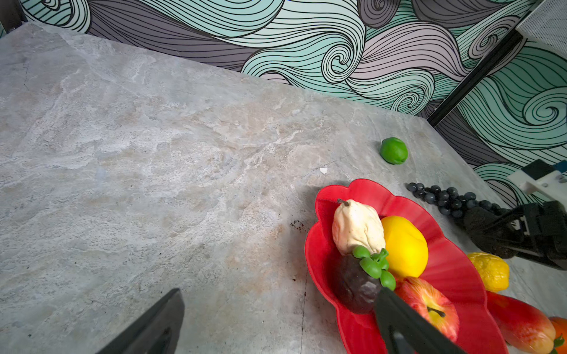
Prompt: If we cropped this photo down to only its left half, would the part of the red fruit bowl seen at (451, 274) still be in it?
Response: no

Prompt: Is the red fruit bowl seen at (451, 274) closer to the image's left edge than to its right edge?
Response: no

